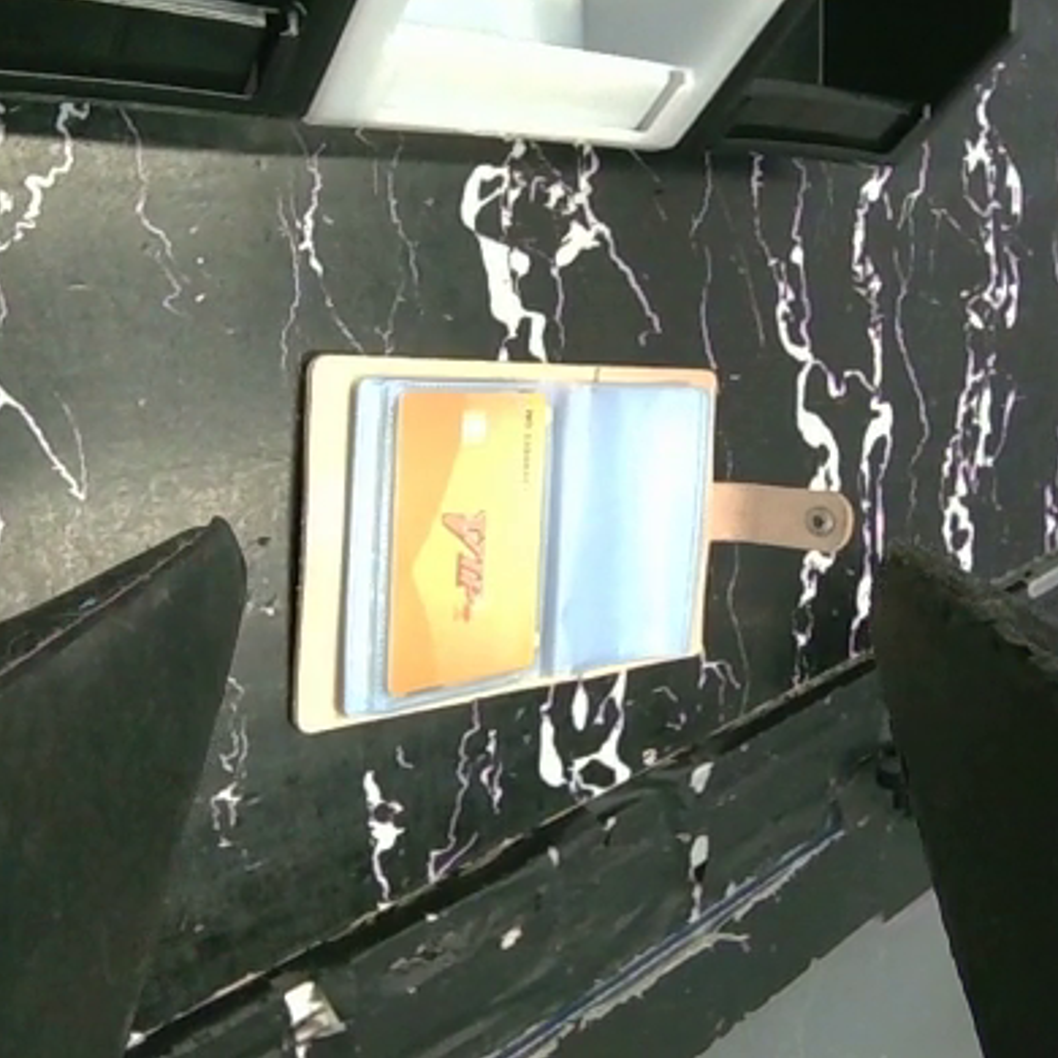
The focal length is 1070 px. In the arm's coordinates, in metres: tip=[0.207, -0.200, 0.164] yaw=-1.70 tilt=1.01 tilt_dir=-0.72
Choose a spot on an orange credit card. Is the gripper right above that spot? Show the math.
Orange credit card: pixel (470, 448)
Spot straight below the gripper: (158, 455)
Offset right in the image ~ 0.086 m
Offset up in the image ~ -0.004 m
Image right, in the arm's axes = (cos(yaw), sin(yaw)) = (cos(-1.70), sin(-1.70)) = (-0.129, -0.992)
Image up, in the arm's axes = (-sin(yaw), cos(yaw)) = (0.992, -0.129)
Move = offset right * image right + offset up * image up = 0.086 * (-0.129, -0.992) + (-0.004) * (0.992, -0.129) = (-0.015, -0.085) m
New position = tip + move = (0.207, -0.200) + (-0.015, -0.085) = (0.192, -0.285) m
Length of the move = sqrt((-0.015)**2 + (-0.085)**2) = 0.086 m
Lined up (within 0.02 m)? 0.086 >= 0.02, so no
